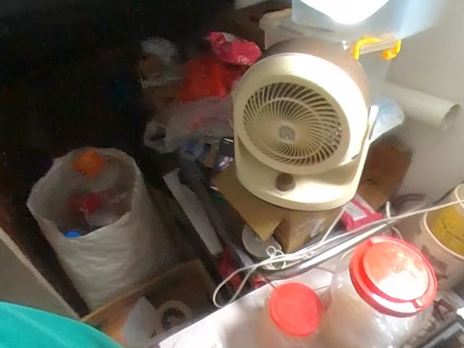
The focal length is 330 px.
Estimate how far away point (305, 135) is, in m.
0.527
